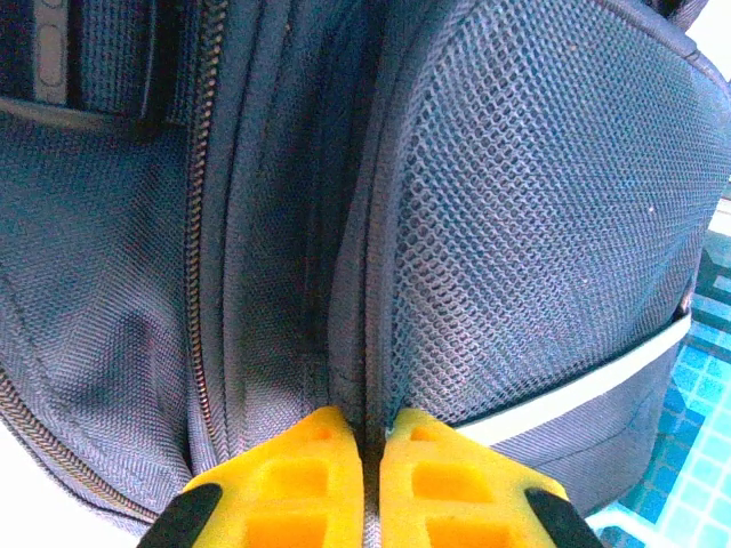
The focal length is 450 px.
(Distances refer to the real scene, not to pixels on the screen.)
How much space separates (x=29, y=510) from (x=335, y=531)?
0.14 metres

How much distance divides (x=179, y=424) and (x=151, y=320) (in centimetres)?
2.9

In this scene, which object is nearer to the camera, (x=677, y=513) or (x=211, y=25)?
(x=211, y=25)

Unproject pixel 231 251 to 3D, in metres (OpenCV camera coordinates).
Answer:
(-0.028, -0.005, 0.093)

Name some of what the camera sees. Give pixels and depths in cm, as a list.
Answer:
- student bag (514, 228): 9.4 cm

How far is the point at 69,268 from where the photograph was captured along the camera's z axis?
0.09 meters

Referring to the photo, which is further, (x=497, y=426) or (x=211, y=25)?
(x=497, y=426)

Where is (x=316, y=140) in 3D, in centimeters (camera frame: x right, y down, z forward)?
(-1.0, -2.8, 9.4)

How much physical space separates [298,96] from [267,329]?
0.05m

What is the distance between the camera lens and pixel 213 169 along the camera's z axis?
0.09 meters

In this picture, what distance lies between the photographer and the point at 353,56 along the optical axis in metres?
0.09

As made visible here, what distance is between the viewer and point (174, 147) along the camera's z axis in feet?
0.30

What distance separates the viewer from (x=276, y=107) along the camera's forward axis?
87 millimetres

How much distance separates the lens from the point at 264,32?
0.08 meters

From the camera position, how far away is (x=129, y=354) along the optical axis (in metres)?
0.10

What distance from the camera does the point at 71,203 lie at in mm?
88

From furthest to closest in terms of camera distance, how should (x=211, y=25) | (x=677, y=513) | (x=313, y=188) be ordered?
(x=677, y=513)
(x=313, y=188)
(x=211, y=25)
